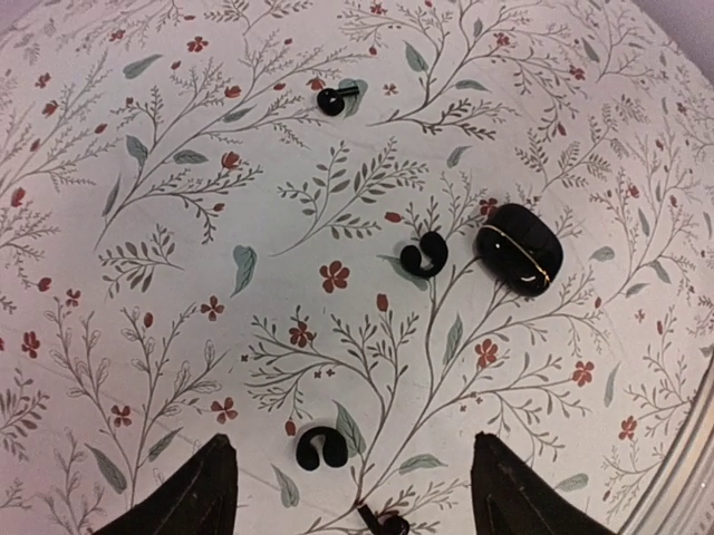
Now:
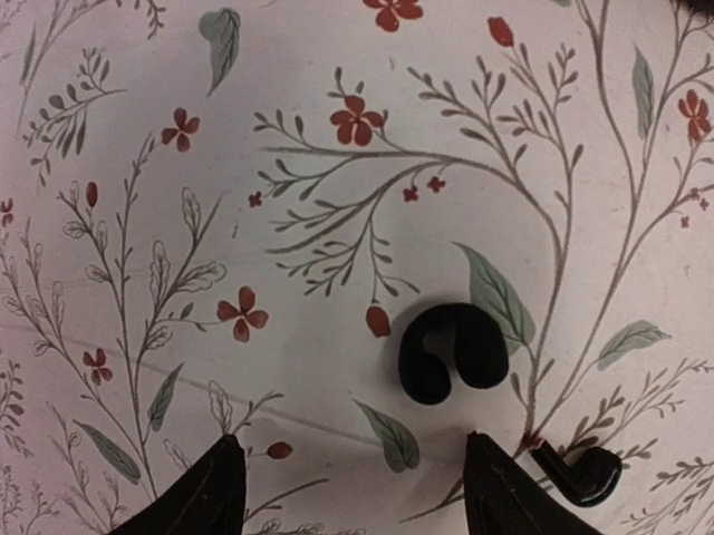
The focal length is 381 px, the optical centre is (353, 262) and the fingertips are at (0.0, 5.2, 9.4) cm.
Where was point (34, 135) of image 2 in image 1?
[109, 261]
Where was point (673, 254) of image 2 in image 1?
[452, 424]
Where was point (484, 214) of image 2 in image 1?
[350, 390]
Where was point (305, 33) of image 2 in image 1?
[287, 281]
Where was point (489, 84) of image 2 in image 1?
[367, 329]
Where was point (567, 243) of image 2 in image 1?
[388, 410]
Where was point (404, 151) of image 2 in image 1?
[319, 354]
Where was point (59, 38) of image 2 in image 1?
[139, 201]
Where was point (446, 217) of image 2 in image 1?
[332, 388]
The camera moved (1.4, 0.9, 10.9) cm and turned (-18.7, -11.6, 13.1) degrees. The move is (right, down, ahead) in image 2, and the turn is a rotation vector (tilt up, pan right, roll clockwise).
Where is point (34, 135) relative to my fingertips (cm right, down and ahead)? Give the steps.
Same point in image 1: (109, 261)
Lens distortion: too large to triangulate
Depth by eye ≈ 10.3 cm
Right of the camera ≈ -12.1 cm
Down from the camera ≈ -4.8 cm
Offset = (right, down, depth) - fingertips = (-12.1, -4.8, 10.3) - (0.0, 5.2, 9.4) = (-12.1, -10.0, 0.9) cm
Between the fingers? no
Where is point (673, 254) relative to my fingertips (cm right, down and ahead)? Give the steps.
Same point in image 1: (452, 424)
Lens distortion: too large to triangulate
Depth by eye ≈ 8.2 cm
Right of the camera ≈ 9.1 cm
Down from the camera ≈ -0.2 cm
Offset = (right, down, depth) - fingertips = (9.1, -0.2, 8.2) - (0.0, 5.2, 9.4) = (9.1, -5.4, -1.2) cm
Between the fingers? no
